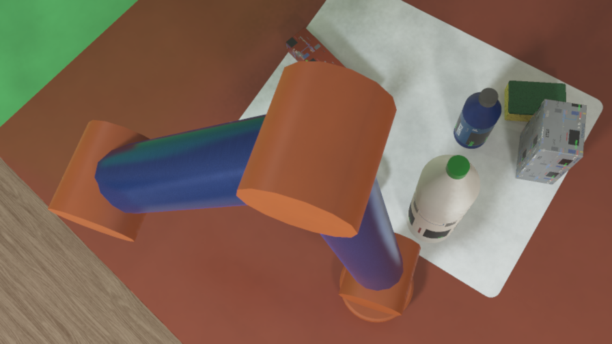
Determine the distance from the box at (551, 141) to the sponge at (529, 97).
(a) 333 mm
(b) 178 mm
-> (b) 178 mm
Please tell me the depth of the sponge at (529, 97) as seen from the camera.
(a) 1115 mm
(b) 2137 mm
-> (a) 1115 mm
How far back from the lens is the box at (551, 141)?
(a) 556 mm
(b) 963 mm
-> (b) 963 mm
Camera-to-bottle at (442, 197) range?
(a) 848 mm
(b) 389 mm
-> (a) 848 mm
